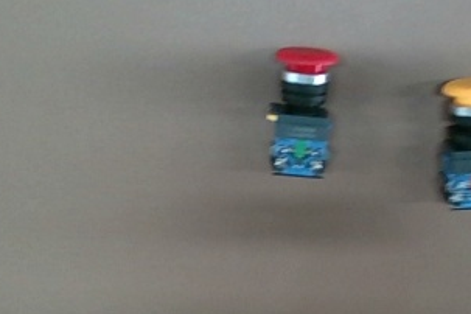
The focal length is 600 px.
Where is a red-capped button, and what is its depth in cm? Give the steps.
Pixel: (302, 59)
Opposite edges: (279, 60), (338, 60)
Span in pixels = 338 - 279 = 59 px
Physical span: about 3.5 cm
Depth = focal length * physical span / span in pixels = 600 * 3.5 / 59 = 35.6 cm
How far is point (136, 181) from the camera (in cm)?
41.4
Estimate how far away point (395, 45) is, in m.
0.384
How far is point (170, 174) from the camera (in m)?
0.412
